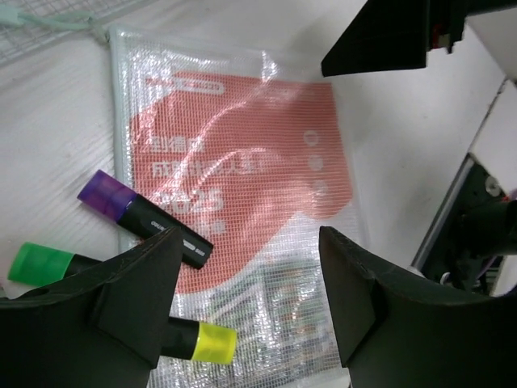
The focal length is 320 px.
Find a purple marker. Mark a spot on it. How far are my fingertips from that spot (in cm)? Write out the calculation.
Where the fingertips would meet: at (248, 233), depth ~ 14.9 cm
Purple marker: at (105, 194), depth ~ 22.3 cm
Ahead = object depth - fingertip depth = 22.3 - 14.9 = 7.4 cm
Right of the fingertips ~ -10.4 cm
Down from the fingertips ~ -1.9 cm
Distance = sqrt(ahead**2 + right**2 + down**2) = sqrt(7.4**2 + (-10.4)**2 + (-1.9)**2) = 12.9 cm
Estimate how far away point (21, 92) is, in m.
0.232
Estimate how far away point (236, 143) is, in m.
0.294
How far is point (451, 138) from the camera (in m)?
0.427
